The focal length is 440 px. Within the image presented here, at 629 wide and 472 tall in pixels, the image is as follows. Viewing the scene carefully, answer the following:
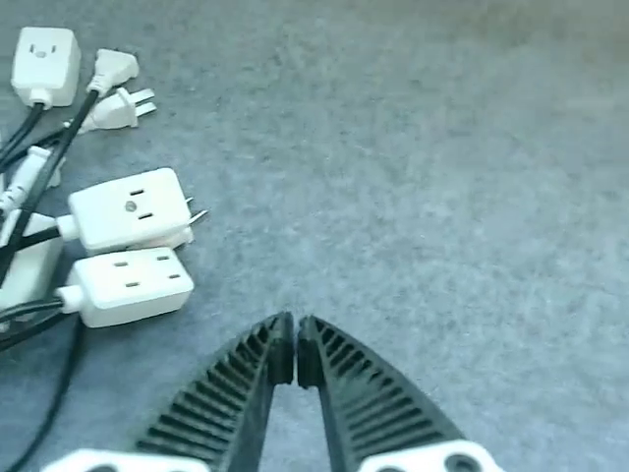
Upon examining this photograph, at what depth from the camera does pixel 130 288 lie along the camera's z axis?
0.203m

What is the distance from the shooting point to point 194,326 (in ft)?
0.742

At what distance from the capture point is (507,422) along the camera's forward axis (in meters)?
0.232

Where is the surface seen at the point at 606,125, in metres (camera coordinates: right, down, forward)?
(0.202, -0.080, 0.321)

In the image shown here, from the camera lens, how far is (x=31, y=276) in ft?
0.700

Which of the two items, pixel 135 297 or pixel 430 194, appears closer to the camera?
pixel 135 297

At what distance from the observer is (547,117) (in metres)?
0.314

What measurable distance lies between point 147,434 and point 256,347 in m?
0.036

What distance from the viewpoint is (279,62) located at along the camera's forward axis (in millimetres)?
292

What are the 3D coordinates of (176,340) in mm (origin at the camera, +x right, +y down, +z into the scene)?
(-75, 52, 222)

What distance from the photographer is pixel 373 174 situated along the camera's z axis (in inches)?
10.74

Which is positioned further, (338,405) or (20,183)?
(20,183)

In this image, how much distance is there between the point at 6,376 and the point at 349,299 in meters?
0.167

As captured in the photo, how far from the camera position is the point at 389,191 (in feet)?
0.888

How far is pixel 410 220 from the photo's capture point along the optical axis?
0.266 metres

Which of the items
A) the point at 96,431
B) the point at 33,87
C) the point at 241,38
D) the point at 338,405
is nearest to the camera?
the point at 338,405

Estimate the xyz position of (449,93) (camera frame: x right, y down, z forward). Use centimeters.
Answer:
(8.4, -9.8, 30.6)

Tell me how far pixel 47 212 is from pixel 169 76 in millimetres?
107

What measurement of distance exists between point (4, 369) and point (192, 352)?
0.084 meters

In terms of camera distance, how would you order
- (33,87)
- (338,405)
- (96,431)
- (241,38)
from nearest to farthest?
(338,405), (96,431), (33,87), (241,38)

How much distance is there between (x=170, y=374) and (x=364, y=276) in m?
0.111

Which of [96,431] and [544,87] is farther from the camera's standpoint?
[544,87]
